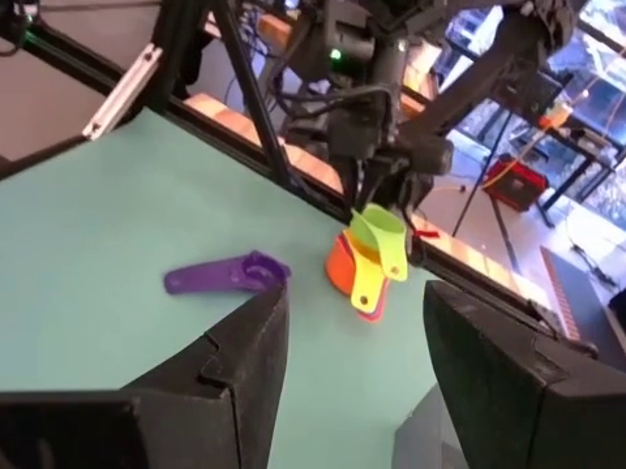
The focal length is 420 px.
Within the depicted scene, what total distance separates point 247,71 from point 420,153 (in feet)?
0.91

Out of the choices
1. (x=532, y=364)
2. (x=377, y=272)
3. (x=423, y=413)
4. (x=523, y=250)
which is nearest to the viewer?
(x=532, y=364)

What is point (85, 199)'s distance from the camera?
0.45 metres

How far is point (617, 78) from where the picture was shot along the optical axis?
334.1cm

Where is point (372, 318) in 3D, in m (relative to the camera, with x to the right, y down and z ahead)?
(0.071, 0.100, 0.505)

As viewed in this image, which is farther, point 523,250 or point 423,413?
point 523,250

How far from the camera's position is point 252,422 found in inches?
2.86

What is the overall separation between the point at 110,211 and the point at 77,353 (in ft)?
0.57

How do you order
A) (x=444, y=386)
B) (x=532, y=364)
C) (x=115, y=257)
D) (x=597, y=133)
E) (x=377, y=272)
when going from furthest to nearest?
(x=597, y=133) > (x=377, y=272) > (x=115, y=257) > (x=444, y=386) > (x=532, y=364)

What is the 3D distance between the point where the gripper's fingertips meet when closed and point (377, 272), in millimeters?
373

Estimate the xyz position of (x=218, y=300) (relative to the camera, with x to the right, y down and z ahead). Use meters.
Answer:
(-0.094, 0.066, 0.429)

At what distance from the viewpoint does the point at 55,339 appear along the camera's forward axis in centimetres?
32.9

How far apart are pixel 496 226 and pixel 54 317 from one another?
331.8 cm

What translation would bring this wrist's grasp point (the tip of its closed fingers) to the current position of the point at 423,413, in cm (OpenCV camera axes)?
(8.3, 13.9, 26.0)

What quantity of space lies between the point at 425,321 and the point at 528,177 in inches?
152.04

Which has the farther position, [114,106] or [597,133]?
[597,133]

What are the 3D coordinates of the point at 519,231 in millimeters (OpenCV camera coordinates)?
(1674, -27, 3376)

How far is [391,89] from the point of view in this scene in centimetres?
41.5

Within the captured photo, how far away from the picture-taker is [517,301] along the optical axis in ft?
2.26

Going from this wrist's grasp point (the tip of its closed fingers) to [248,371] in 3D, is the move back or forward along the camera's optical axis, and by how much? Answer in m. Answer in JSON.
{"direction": "back", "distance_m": 0.040}

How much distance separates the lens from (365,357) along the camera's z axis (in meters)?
0.46

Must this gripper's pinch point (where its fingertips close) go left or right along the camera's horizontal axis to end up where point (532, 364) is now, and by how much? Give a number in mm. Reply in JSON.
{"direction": "right", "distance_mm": 20}

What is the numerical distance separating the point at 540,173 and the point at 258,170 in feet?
12.00

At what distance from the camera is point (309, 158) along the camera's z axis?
0.78 m

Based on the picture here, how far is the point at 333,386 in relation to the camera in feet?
1.35

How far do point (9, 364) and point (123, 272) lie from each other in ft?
0.39

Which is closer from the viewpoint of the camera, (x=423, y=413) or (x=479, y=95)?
(x=423, y=413)
